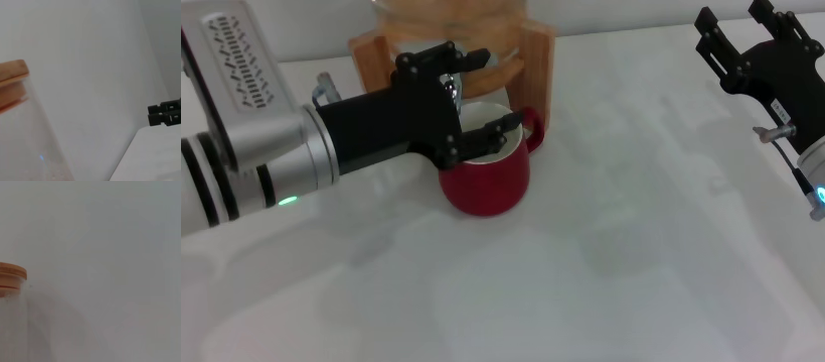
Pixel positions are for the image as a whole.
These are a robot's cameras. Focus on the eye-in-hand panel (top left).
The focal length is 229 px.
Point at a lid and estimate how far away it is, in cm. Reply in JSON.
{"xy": [10, 75], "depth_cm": 16.9}
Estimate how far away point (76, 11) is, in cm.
59.8
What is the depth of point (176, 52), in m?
0.993
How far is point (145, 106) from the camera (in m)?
0.890
